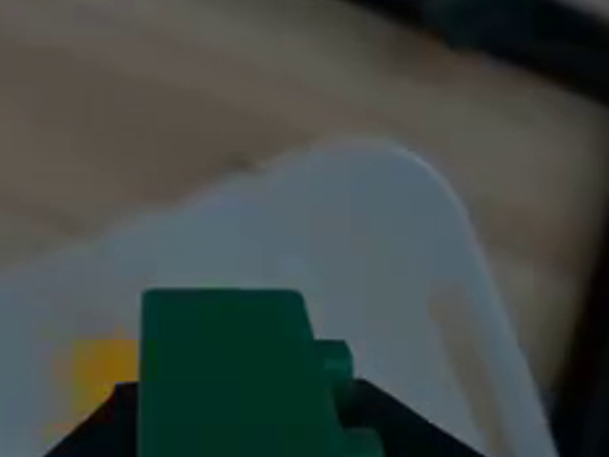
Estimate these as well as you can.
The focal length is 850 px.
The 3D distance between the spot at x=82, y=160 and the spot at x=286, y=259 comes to 7 cm.
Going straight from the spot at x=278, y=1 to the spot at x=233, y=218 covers 7 cm.
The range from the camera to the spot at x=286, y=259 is 27 cm.
